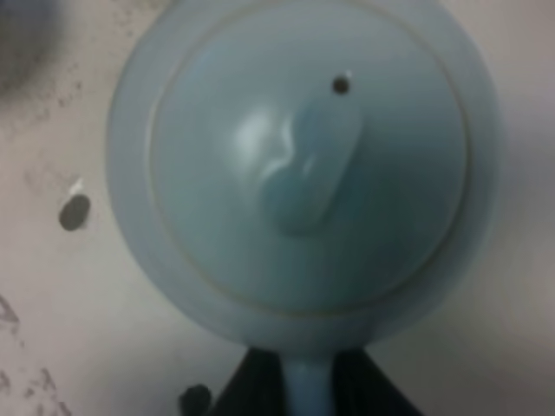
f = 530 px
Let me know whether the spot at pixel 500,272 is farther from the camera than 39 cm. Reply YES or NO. NO.
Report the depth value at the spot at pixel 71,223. About 15.8 cm.
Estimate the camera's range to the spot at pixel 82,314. About 15.8 cm.
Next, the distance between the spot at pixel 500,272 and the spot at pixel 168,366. About 10.4 cm.
